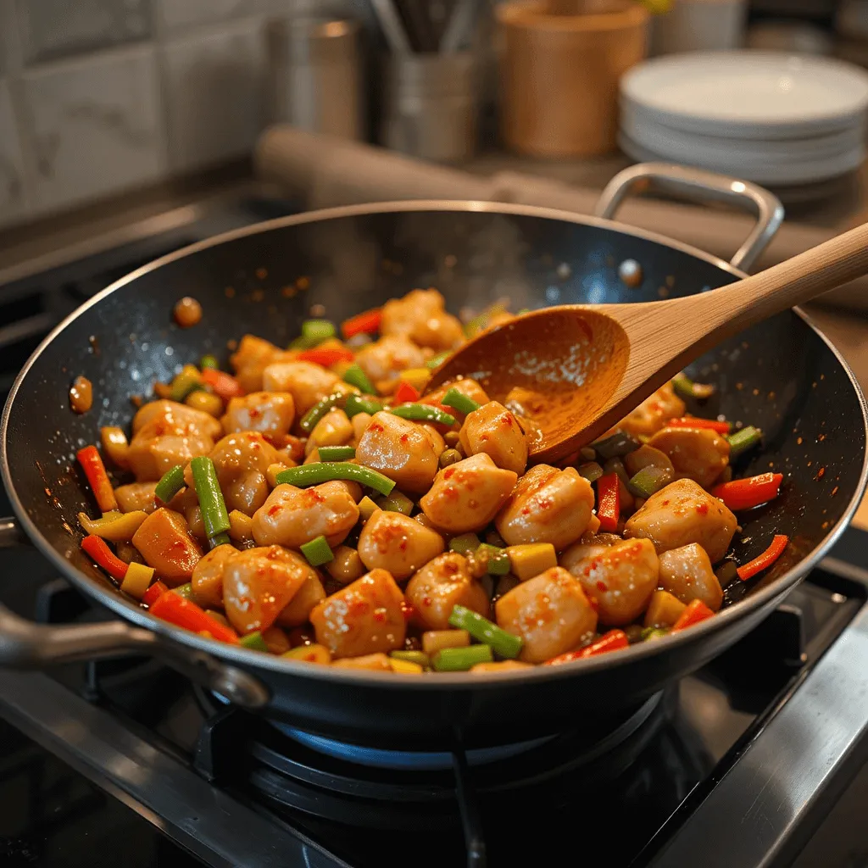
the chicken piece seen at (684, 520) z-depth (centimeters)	62
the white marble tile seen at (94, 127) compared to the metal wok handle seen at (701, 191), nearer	metal wok handle
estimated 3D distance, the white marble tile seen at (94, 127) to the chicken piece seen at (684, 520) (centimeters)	45
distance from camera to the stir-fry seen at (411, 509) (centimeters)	64
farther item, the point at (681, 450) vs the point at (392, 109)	point at (392, 109)
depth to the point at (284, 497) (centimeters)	62
